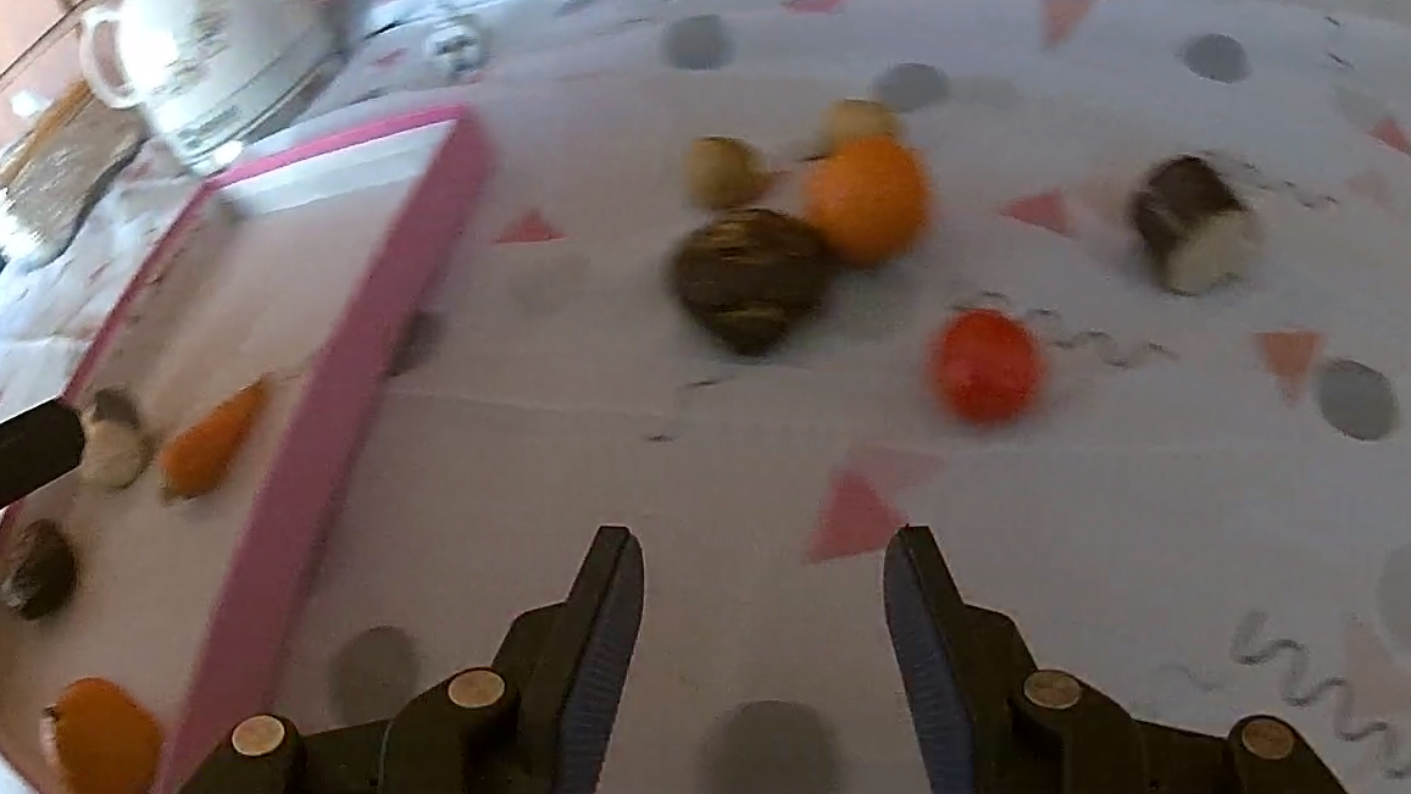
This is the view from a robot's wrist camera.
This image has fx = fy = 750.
Q1. Relative to the carrot seen at <199, 460>, where is the tomato seen at <984, 366> along the camera's left/right, up/down and forward/back axes?
A1. 9.6 inches right, 1.3 inches up and 1.0 inches back

Q2. Is the pink-rimmed tray seen at <300, 261> a place that the tomato seen at <984, 366> reaches by moving closer to the camera or farther from the camera?
A2. farther

Q3. How far should the dark fruit seen at <754, 272> move left/right, up/down and forward/back, in the camera's frame, to reach where the carrot seen at <199, 460> is?
A3. 7.5 inches left, 2.3 inches down and 0.1 inches back

Q4. To put the tomato seen at <984, 366> where the pink-rimmed tray seen at <300, 261> is, should it go right or left in the photo?
A4. left

Q5. Hey, in this wrist-cam shot, is the carrot down or up from the pink-rimmed tray seen at <300, 261>?
A5. down

Q6. Is the tomato seen at <984, 366> broader than 0.6 inches? Return a boolean.
A6. true

